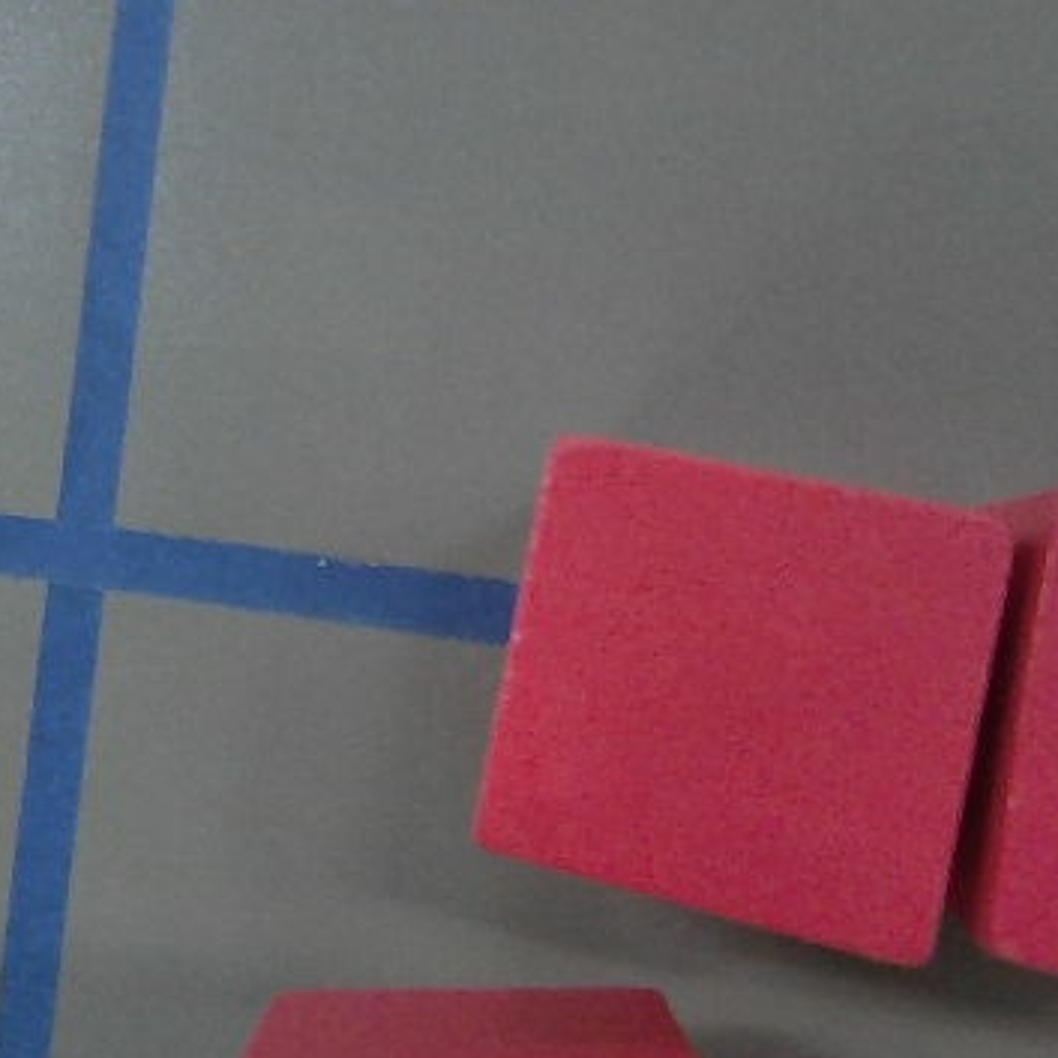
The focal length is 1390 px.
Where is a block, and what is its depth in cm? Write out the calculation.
Location: (747, 663)
Opposite edges: (510, 654), (972, 744)
Span in the image = √((972 - 510)² + (744 - 654)²) = 471 px
Actual span ≈ 5.0 cm
Distance = focal length × actual span / span in the image = 1390 × 5.0 / 471 = 14.8 cm
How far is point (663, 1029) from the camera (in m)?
0.160
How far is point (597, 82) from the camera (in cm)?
20.9
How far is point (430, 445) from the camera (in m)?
0.213
